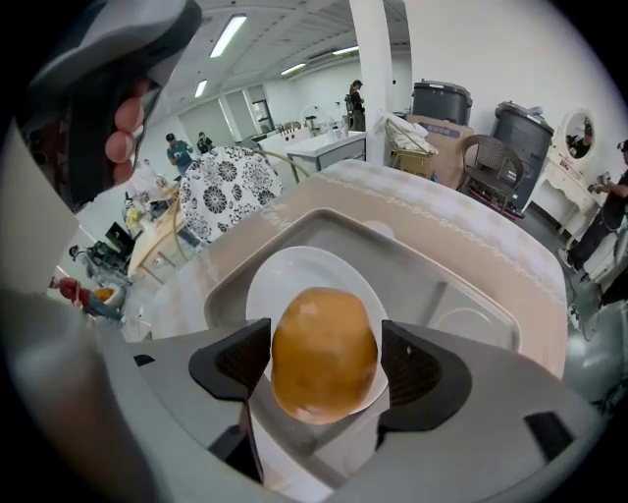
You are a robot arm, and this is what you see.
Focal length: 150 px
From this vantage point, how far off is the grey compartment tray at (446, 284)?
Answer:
about 13.0 centimeters
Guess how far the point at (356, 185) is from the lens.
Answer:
about 29.8 centimeters
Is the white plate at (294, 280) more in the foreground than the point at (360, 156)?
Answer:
yes
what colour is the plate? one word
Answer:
white
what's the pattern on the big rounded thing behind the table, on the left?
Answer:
dark flower-like motifs
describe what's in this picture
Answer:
A gripper holds a rounded, bread-like item over a plate on a tray, with a table under it and people and furniture in the room behind.
